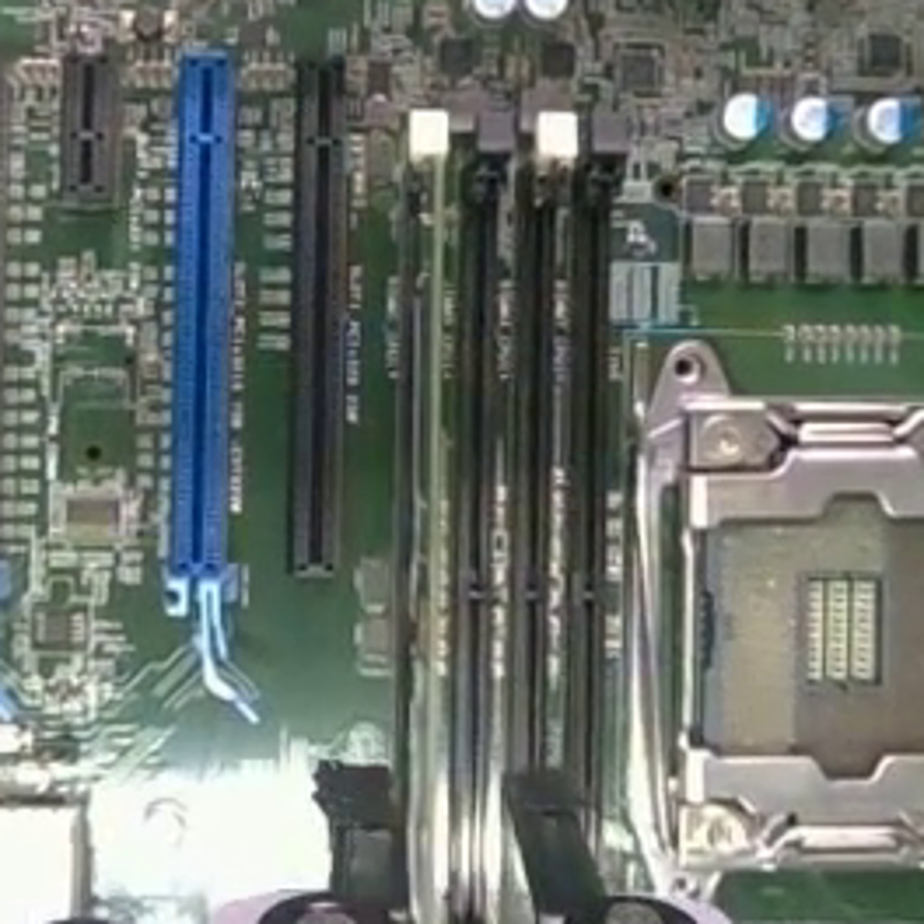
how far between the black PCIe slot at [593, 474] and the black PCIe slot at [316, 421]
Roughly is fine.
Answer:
My estimate is 52 mm.
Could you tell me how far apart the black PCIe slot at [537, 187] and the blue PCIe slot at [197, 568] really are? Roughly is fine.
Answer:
Roughly 91 mm.
